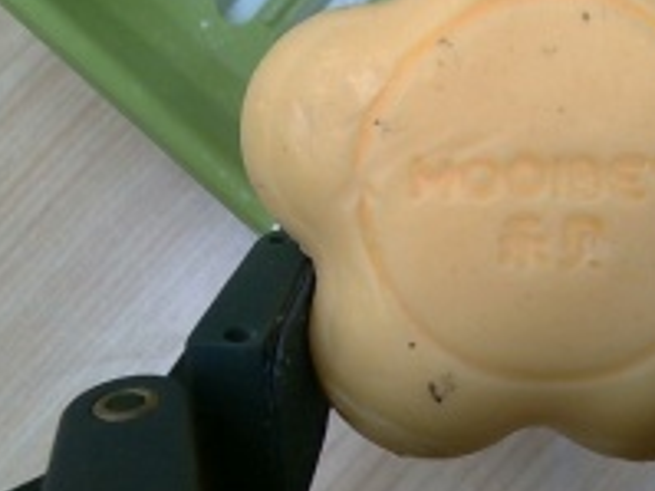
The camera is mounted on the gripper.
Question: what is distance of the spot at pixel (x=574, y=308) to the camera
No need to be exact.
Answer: 6cm

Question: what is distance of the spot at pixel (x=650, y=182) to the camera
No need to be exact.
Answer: 6cm

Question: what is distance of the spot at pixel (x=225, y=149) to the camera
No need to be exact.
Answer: 14cm

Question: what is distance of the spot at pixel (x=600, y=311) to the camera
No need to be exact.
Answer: 6cm

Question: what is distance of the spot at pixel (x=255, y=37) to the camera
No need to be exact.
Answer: 16cm

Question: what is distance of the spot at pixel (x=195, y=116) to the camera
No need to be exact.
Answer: 14cm

